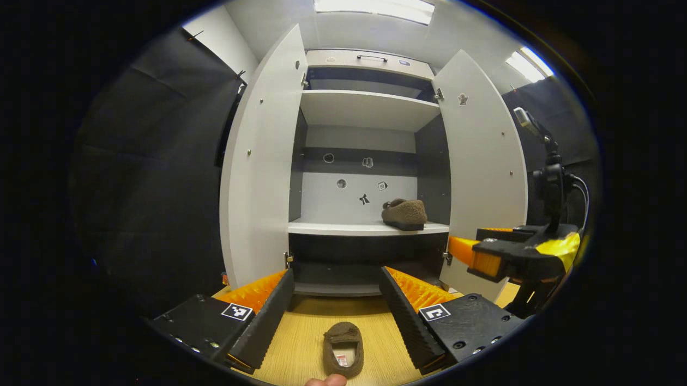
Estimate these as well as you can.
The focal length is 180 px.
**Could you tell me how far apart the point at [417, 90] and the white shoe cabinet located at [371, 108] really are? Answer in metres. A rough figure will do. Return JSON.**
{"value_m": 0.26}

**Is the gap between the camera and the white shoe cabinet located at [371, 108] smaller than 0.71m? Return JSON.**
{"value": true}

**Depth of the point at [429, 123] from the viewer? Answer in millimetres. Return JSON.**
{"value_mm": 557}

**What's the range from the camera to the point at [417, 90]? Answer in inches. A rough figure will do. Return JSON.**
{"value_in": 22}

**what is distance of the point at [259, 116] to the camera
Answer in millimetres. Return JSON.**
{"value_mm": 215}

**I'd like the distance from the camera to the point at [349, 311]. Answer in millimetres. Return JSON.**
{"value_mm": 422}

